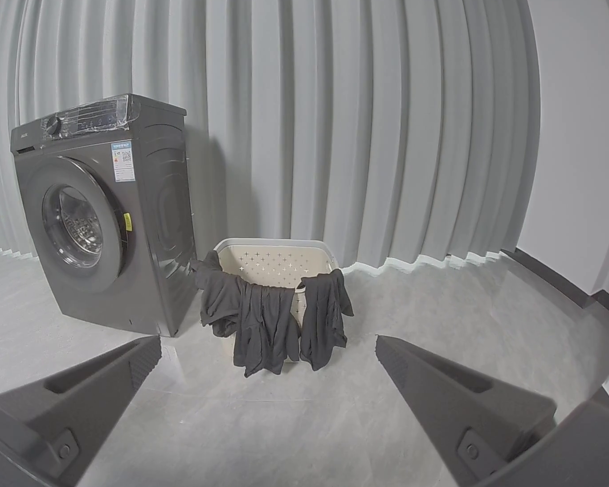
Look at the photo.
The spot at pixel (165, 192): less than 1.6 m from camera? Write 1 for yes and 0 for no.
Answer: 1
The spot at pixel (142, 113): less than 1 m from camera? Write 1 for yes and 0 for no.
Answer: 1
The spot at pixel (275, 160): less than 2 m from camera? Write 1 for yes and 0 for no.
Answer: 1
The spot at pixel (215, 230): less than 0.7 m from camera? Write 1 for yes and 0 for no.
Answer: 0
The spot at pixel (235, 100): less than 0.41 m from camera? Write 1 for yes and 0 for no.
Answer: 0
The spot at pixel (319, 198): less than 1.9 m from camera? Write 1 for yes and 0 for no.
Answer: 1
